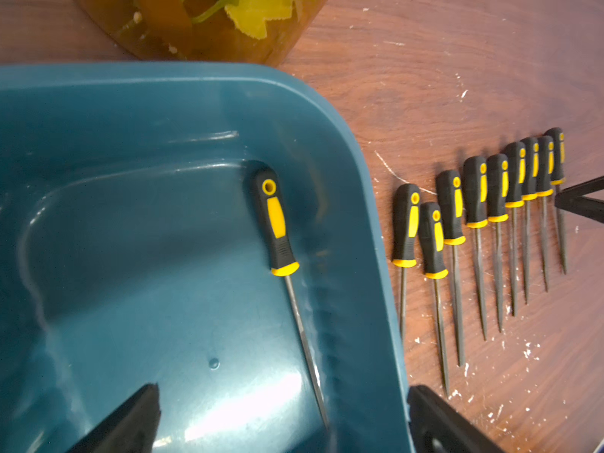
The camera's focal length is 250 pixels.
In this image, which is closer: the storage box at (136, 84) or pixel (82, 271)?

That's the storage box at (136, 84).

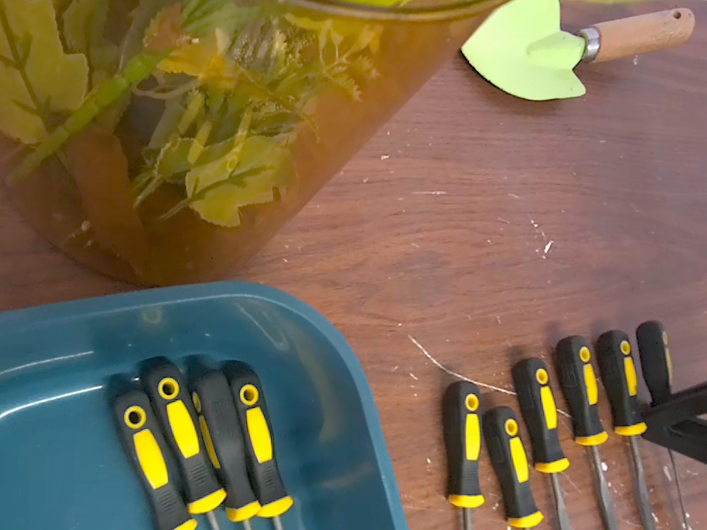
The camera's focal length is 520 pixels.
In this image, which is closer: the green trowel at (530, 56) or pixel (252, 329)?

That's pixel (252, 329).

